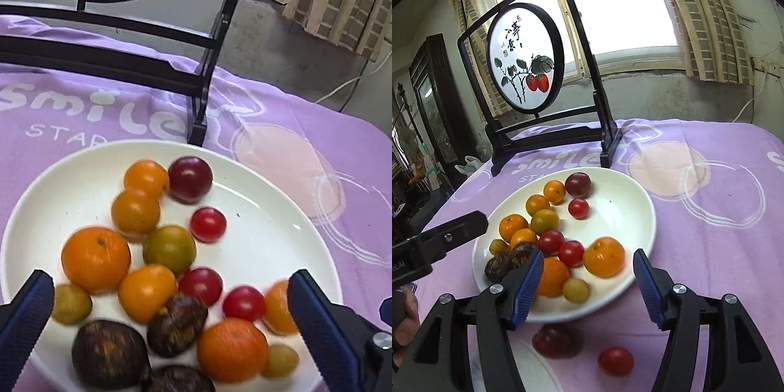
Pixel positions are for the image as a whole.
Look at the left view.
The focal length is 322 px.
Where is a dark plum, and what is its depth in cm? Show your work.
Location: (189, 180)
Opposite edges: (190, 156), (190, 204)
Span in pixels = 204 - 156 = 48 px
Physical span ≈ 4.3 cm
Depth = focal length · physical span / span in pixels = 322 · 4.3 / 48 = 28.8 cm
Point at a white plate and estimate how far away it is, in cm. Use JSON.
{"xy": [258, 222], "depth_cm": 30.0}
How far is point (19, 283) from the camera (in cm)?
17.9
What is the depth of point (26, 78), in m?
0.385
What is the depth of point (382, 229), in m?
0.343
